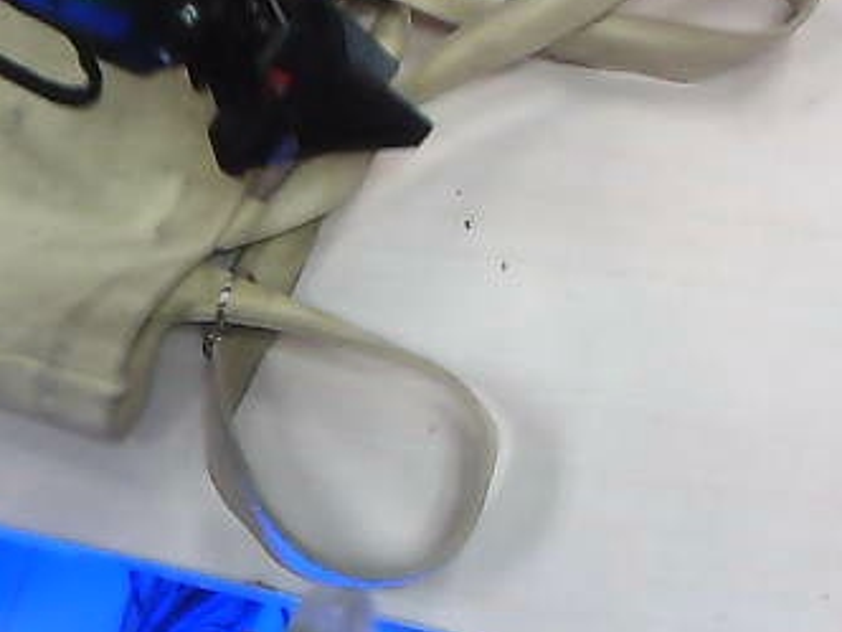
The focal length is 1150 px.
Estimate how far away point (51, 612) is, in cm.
118.6
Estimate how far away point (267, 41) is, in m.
0.338
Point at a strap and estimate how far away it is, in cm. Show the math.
Pixel: (219, 300)
Edge pixels: (208, 396), (478, 519)
Apparent size = √((478 − 208)² + (519 − 396)²) = 297 px
Actual size ≈ 10.8 cm
Distance from the camera = focal length × actual size ÷ apparent size = 1150 × 10.8 ÷ 297 = 41.8 cm
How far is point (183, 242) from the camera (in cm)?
45.2
